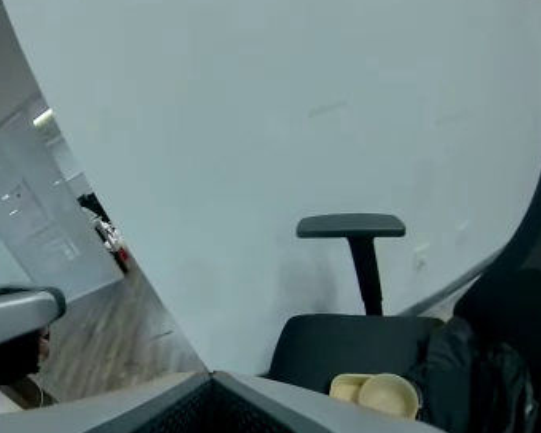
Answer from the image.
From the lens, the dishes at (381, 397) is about 40.9 cm away.
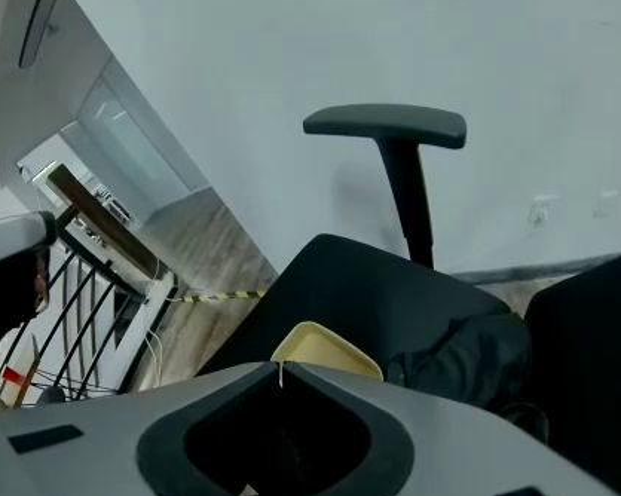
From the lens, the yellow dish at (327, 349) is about 37.8 cm away.
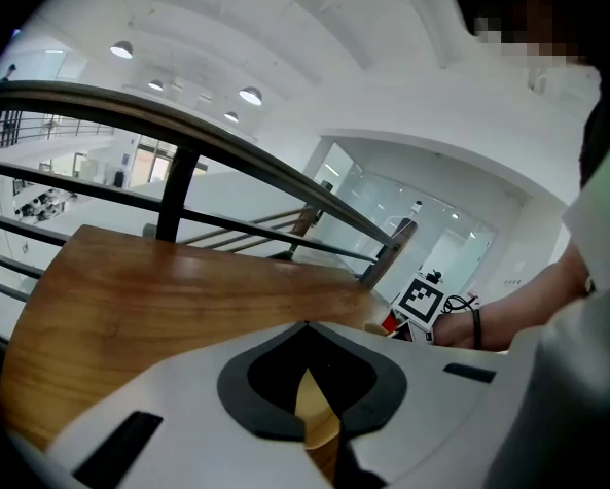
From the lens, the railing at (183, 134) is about 25.0 cm away.
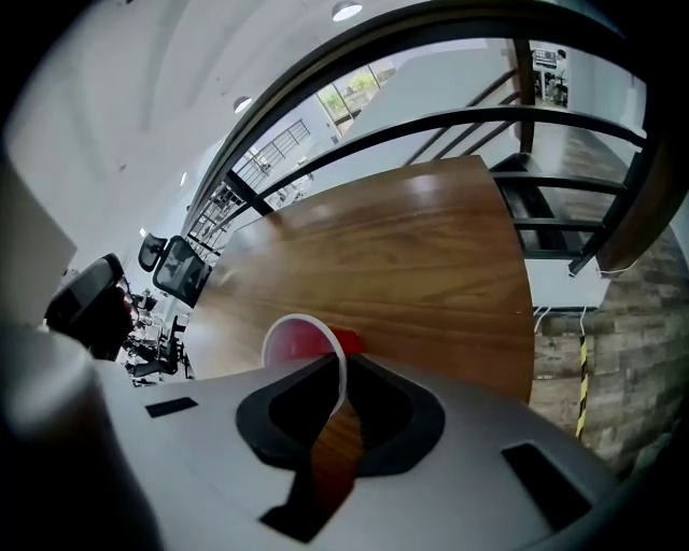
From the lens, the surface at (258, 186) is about 522.6 cm away.
